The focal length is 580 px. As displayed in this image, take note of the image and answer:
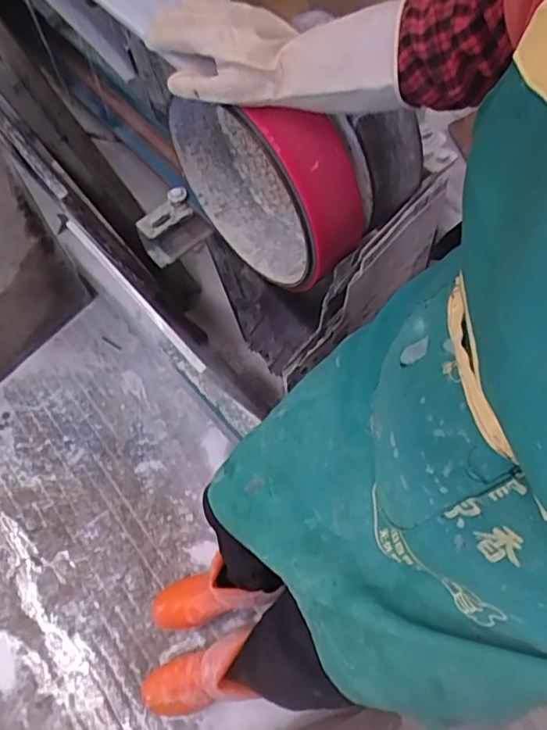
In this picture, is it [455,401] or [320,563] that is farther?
[320,563]

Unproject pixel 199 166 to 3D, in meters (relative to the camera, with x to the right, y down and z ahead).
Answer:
(-0.103, -0.277, 0.814)

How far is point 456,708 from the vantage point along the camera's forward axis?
472mm

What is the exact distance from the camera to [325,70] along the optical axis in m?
0.51

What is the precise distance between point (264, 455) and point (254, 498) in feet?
0.17

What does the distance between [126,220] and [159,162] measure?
248 mm

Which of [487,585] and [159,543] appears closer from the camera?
[487,585]

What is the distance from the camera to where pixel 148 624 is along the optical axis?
42.33 inches

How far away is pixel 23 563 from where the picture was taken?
3.728ft

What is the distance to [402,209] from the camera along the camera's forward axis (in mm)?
711

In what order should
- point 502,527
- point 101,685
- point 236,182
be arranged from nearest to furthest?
point 502,527, point 236,182, point 101,685

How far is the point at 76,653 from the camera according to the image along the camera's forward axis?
1.06 m

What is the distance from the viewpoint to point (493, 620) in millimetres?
419

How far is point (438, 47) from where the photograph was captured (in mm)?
453

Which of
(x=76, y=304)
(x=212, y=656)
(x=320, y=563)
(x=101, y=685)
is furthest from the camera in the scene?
(x=76, y=304)

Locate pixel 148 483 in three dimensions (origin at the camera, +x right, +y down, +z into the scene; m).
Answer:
(-0.257, 0.242, 1.198)

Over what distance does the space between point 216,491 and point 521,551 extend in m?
0.41

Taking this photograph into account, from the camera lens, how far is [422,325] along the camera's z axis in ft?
1.37

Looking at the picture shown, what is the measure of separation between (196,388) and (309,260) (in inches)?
19.71

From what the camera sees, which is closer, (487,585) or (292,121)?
(487,585)

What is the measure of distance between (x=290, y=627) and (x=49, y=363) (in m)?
0.85

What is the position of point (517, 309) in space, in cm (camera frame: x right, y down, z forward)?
(11.4, -2.6, 27.2)

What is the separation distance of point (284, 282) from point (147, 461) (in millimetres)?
613
